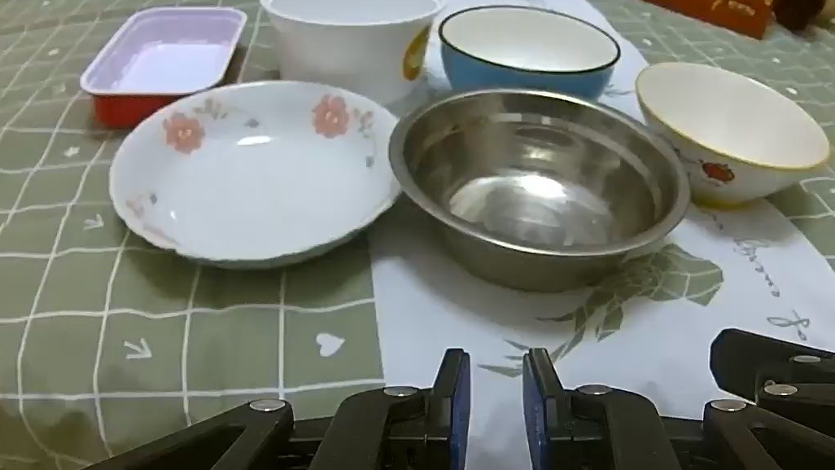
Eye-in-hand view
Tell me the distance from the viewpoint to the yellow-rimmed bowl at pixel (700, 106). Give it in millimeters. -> 456 millimeters, roughly.
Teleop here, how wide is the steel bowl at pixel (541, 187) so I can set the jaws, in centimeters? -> 15.6 centimeters or so.
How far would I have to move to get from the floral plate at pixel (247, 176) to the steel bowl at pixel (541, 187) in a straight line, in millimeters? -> approx 192 millimeters
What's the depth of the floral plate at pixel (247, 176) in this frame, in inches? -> Around 14.8 inches.
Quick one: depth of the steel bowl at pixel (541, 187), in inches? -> 15.7 inches from the camera.
